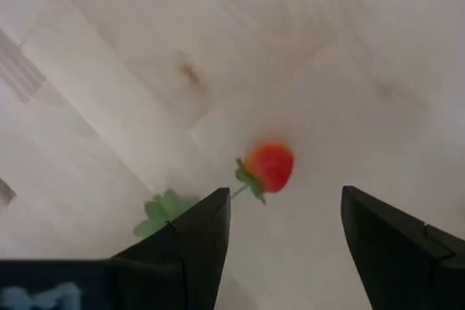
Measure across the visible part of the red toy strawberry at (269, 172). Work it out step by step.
Actual size ≈ 3.0 cm
Endpoints: (237, 168), (289, 175)
Size in the image = √((289 - 237)² + (175 - 168)²) = 52 px
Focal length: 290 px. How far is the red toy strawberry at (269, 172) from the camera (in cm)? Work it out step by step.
Depth = focal length × actual size / size in the image = 290 × 3.0 / 52 = 16.7 cm
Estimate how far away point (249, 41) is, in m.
0.139
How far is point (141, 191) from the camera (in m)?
0.187
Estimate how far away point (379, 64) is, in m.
0.131
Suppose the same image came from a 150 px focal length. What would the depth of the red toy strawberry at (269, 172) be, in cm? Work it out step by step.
Depth = focal length × actual size / size in the image = 150 × 3.0 / 52 = 8.7 cm
